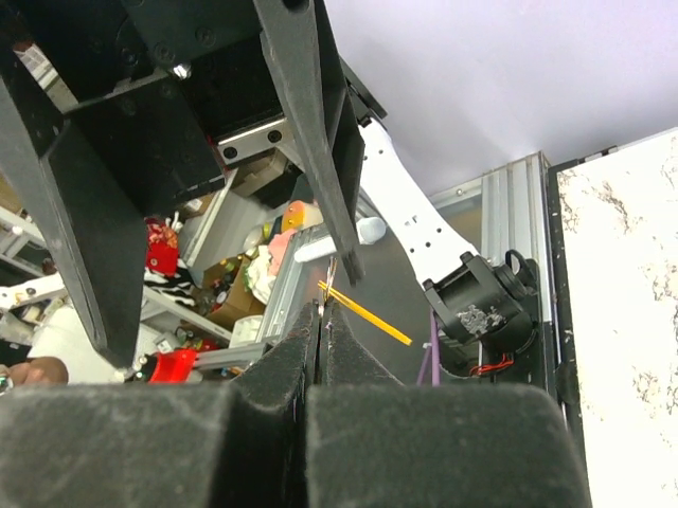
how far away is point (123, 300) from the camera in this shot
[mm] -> The range from the camera to point (123, 300) is 130 mm.
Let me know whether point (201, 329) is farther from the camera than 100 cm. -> Yes
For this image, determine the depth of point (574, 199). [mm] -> The range from the camera to point (574, 199) is 542 mm.
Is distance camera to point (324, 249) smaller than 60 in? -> Yes
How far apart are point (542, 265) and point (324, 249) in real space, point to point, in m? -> Measured in 3D, the distance from point (542, 265) to point (324, 249) is 0.426 m.
